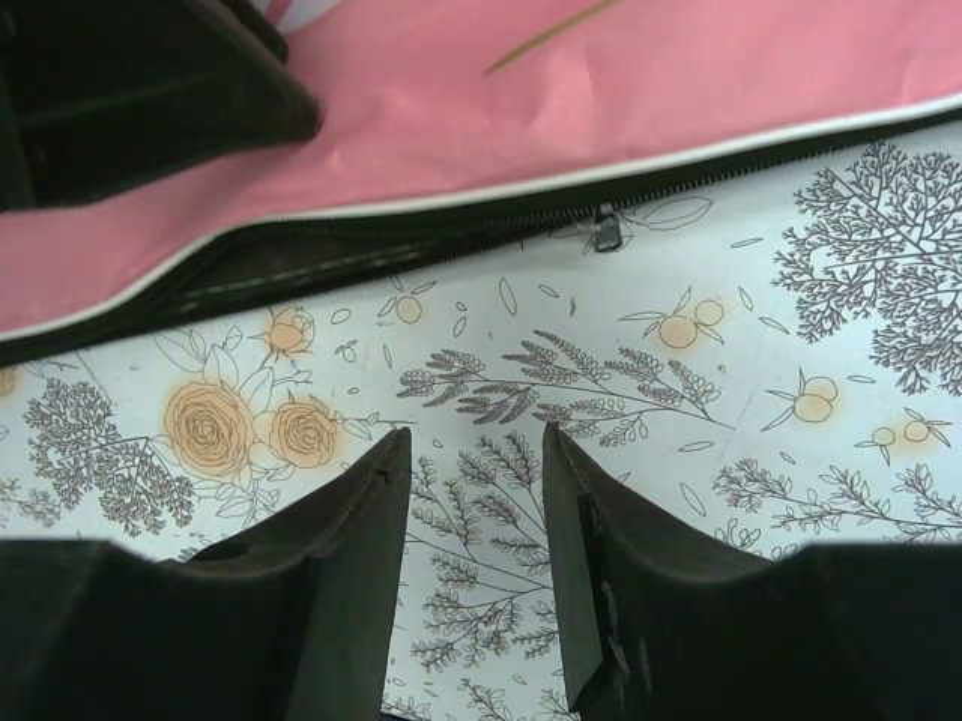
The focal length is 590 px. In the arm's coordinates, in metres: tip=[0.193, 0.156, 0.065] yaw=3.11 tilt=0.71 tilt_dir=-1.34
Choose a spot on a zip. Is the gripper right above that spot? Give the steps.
Zip: at (423, 239)
Spot straight below the gripper: (514, 393)
Error right in the image ≈ -0.028 m
Error up in the image ≈ 0.051 m
Image right, in the arm's axes = (cos(yaw), sin(yaw)) = (cos(3.11), sin(3.11)) = (-1.000, 0.032)
Image up, in the arm's axes = (-sin(yaw), cos(yaw)) = (-0.032, -1.000)
Move = error right · image right + error up · image up = -0.028 · (-1.000, 0.032) + 0.051 · (-0.032, -1.000) = (0.026, -0.052) m
Goal = tip + move = (0.193, 0.156) + (0.026, -0.052) = (0.219, 0.104) m
Distance to move = √(0.026² + (-0.052)²) = 0.058 m
Lined up (within 0.02 m)? 0.058 ≥ 0.02, so no
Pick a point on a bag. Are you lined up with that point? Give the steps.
Bag: at (489, 123)
Spot straight below the gripper: (514, 393)
Error right in the image ≈ -0.003 m
Error up in the image ≈ 0.082 m
Image right, in the arm's axes = (cos(yaw), sin(yaw)) = (cos(3.11), sin(3.11)) = (-1.000, 0.032)
Image up, in the arm's axes = (-sin(yaw), cos(yaw)) = (-0.032, -1.000)
Move = error right · image right + error up · image up = -0.003 · (-1.000, 0.032) + 0.082 · (-0.032, -1.000) = (0.000, -0.082) m
Goal = tip + move = (0.193, 0.156) + (0.000, -0.082) = (0.193, 0.074) m
Distance to move = √(0.000² + (-0.082)²) = 0.082 m
Lined up (within 0.02 m)? 0.082 ≥ 0.02, so no
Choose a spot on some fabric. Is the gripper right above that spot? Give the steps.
Fabric: at (756, 364)
Spot straight below the gripper: (514, 393)
Error right in the image ≈ 0.078 m
Error up in the image ≈ 0.012 m
Image right, in the arm's axes = (cos(yaw), sin(yaw)) = (cos(3.11), sin(3.11)) = (-1.000, 0.032)
Image up, in the arm's axes = (-sin(yaw), cos(yaw)) = (-0.032, -1.000)
Move = error right · image right + error up · image up = 0.078 · (-1.000, 0.032) + 0.012 · (-0.032, -1.000) = (-0.078, -0.010) m
Goal = tip + move = (0.193, 0.156) + (-0.078, -0.010) = (0.115, 0.146) m
Distance to move = √((-0.078)² + (-0.010)²) = 0.079 m
Lined up (within 0.02 m)? 0.079 ≥ 0.02, so no
